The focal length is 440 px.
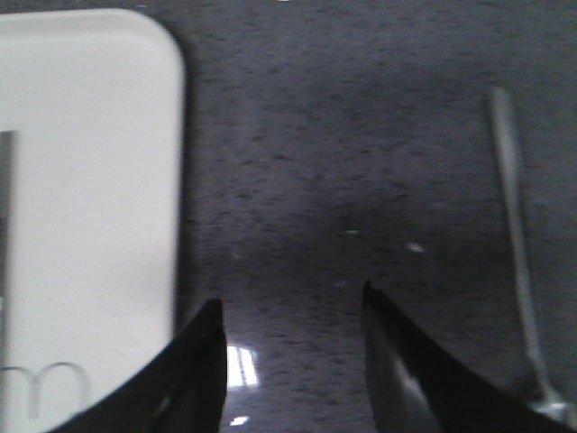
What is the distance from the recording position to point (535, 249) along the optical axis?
8.27 inches

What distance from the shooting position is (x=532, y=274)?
0.685 feet

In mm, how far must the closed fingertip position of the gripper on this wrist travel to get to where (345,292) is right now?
94

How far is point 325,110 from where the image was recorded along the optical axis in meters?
0.21

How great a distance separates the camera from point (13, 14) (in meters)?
0.21

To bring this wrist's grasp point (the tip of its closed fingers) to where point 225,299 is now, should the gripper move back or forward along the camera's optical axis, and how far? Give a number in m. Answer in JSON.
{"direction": "forward", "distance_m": 0.089}

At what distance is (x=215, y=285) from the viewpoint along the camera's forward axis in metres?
0.21

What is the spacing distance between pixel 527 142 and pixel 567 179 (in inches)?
0.99

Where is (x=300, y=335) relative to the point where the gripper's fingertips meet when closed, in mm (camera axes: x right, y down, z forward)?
(4, 27, 88)

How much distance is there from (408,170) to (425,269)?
1.85 inches

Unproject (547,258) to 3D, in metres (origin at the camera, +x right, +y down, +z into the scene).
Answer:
(0.123, 0.024, 0.210)

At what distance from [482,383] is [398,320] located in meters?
0.02

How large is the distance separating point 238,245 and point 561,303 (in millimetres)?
152

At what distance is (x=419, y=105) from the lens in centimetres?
21.6

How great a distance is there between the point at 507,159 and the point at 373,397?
0.505ft

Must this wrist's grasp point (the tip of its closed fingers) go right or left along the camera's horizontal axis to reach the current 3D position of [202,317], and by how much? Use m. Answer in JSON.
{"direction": "left", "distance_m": 0.022}

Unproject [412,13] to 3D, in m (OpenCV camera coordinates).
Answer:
(0.062, -0.094, 0.220)

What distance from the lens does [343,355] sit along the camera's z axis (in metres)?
0.20

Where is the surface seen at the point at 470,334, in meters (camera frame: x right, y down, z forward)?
(0.085, 0.059, 0.206)

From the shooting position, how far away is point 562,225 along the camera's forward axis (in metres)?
0.21

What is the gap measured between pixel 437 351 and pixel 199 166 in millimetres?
152

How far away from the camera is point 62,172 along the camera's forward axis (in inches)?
8.19
